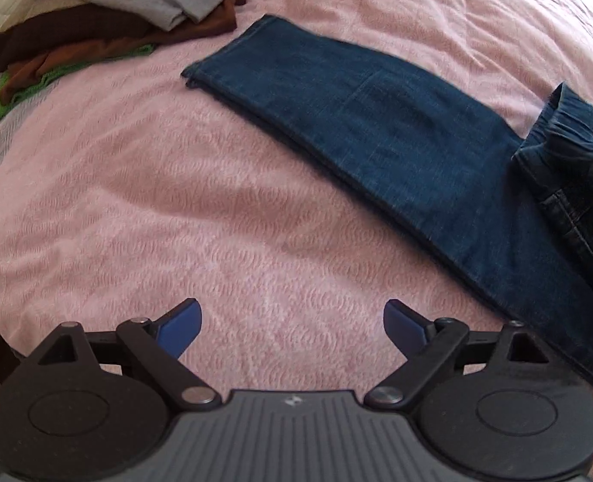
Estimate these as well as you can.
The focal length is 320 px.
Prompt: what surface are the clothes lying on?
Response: They're on a pink textured fabric cover, which looks like a bedspread.

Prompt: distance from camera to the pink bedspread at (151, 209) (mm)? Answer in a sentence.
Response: It's roughly 235 millimeters from the lens.

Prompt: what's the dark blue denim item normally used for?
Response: It's normally worn as clothing.

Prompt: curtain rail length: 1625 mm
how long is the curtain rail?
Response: The curtain rail is 1625 mm long.

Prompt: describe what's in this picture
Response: A black gripper with two blue-padded fingers is over a pink fabric cover, with a dark blue denim garment lying on the right and a stack of folded clothes at the top left.

